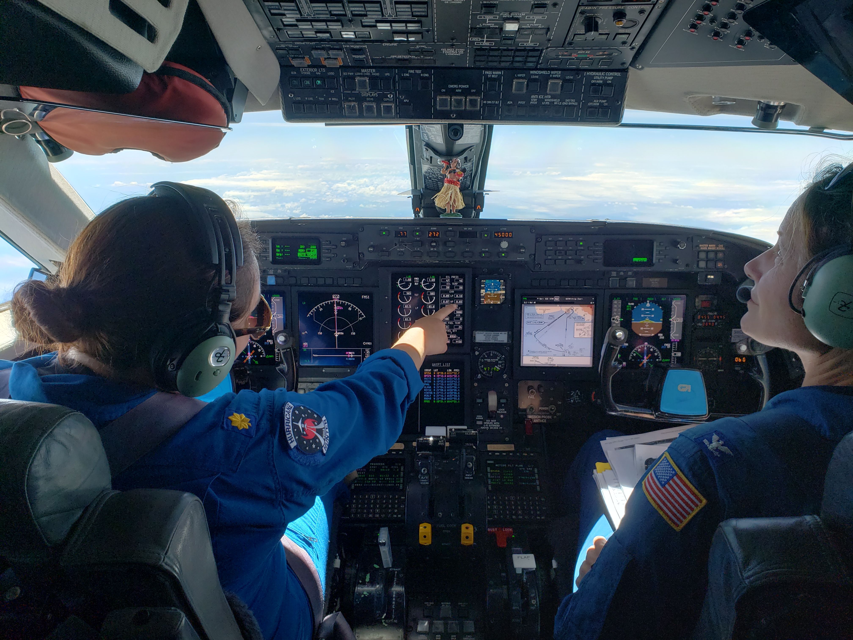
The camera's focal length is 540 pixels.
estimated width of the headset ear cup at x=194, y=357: 7.9 cm
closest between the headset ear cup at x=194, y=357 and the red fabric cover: The headset ear cup
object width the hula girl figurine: 7.2 cm
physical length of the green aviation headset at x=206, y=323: 22.0 cm
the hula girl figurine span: 15.0 cm
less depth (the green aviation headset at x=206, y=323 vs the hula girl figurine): The green aviation headset
